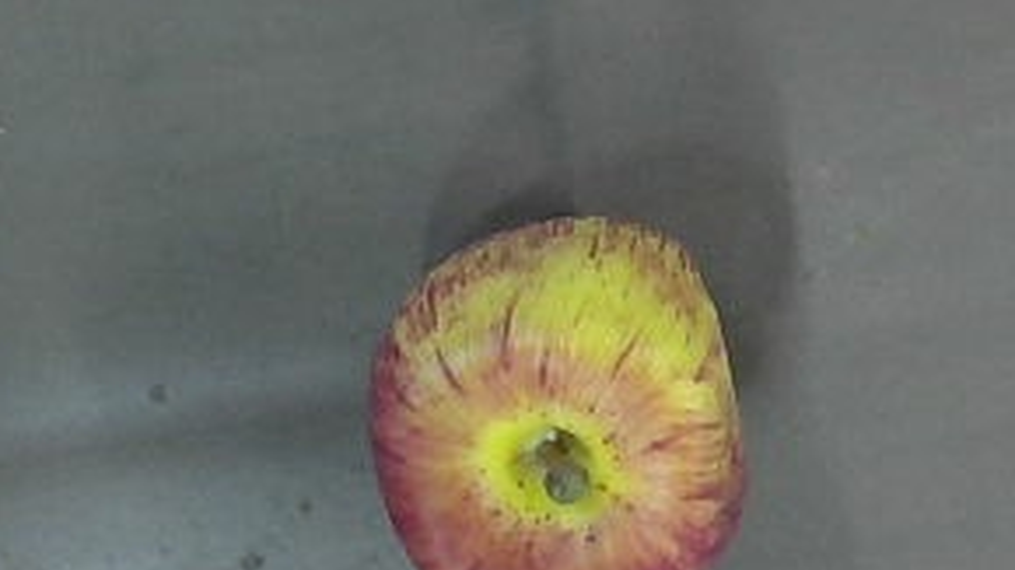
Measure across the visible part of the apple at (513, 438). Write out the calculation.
Physical size ≈ 5.9 cm
Edge pixels: (376, 466), (733, 394)
Size in the image = √((733 - 376)² + (466 - 394)²) = 364 px
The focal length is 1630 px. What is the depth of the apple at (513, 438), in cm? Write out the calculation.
Distance = focal length · physical size / size in the image = 1630 · 5.9 / 364 = 26.4 cm
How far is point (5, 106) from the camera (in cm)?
31.2
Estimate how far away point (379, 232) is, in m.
0.317
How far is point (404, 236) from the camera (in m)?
0.317
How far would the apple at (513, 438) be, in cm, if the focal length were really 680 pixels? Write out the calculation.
Distance = focal length · physical size / size in the image = 680 · 5.9 / 364 = 11.0 cm
